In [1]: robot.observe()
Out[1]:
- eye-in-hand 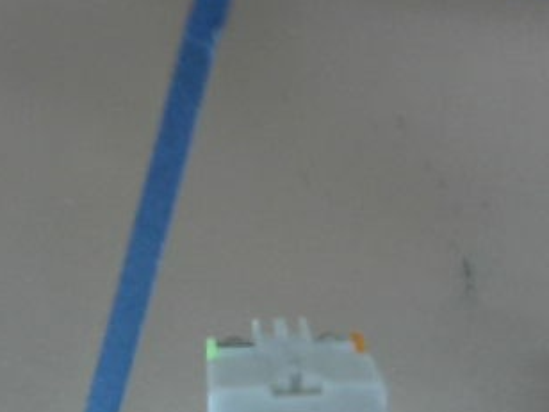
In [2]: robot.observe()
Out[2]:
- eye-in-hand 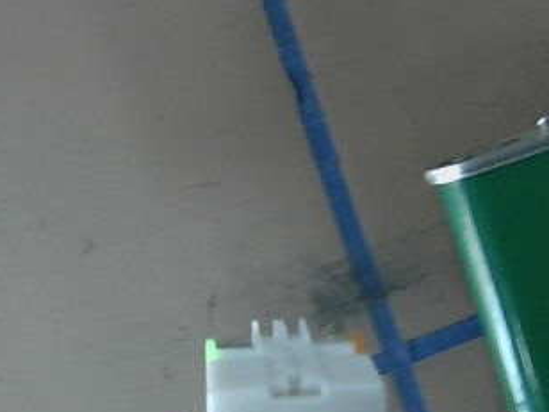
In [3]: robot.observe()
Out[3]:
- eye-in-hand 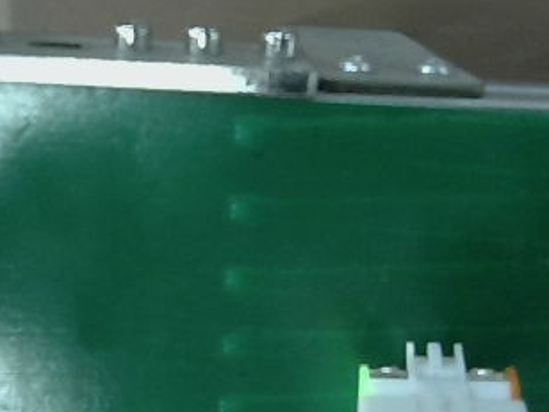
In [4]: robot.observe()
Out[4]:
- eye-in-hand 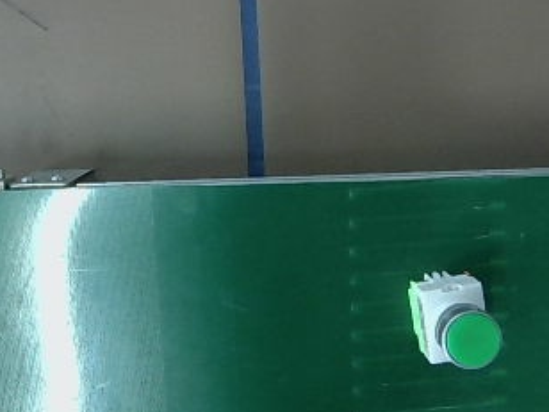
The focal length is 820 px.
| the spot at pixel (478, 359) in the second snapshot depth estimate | 38 centimetres. |
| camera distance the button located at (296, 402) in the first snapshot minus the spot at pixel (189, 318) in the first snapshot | -9 centimetres. |
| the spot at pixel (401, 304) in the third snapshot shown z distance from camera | 17 centimetres. |
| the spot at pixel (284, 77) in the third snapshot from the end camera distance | 36 centimetres. |
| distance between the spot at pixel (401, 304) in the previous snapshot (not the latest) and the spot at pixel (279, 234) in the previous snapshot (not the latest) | 3 centimetres. |
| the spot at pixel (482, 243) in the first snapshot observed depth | 24 centimetres. |
